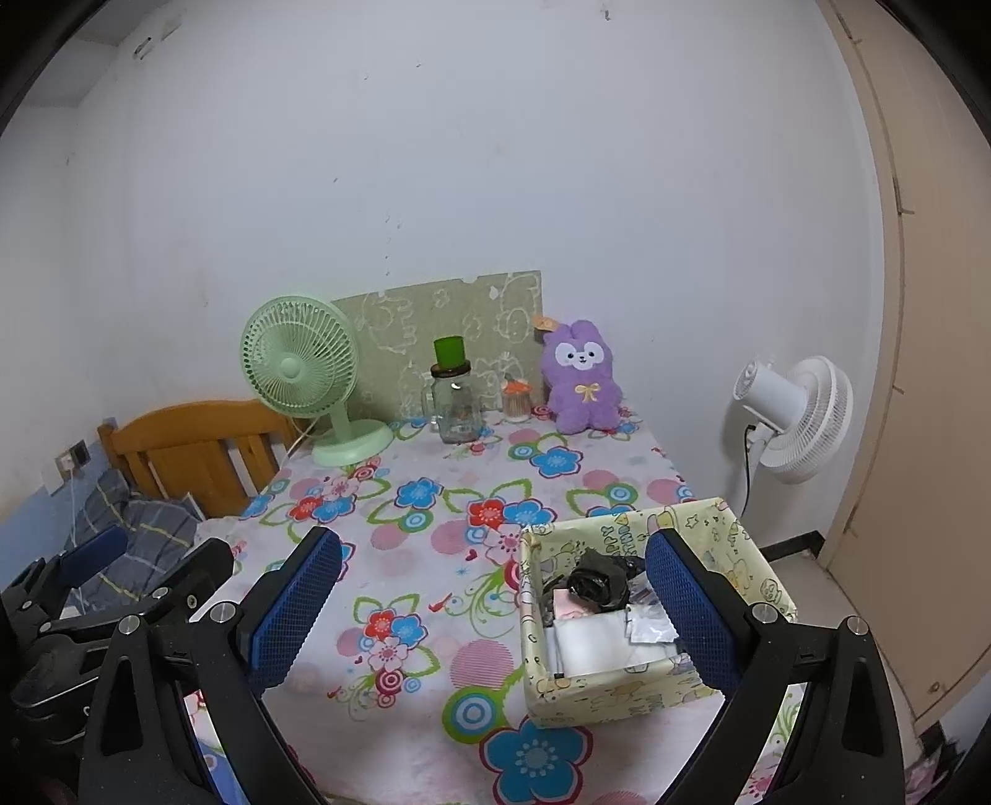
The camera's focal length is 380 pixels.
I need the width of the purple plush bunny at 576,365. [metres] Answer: I'd say 0.119 metres.
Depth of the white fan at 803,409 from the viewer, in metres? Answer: Roughly 0.584 metres.
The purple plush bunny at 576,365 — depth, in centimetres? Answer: Roughly 66.3 centimetres.
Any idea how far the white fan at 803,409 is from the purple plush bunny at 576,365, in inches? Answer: Best guess: 19.4 inches.
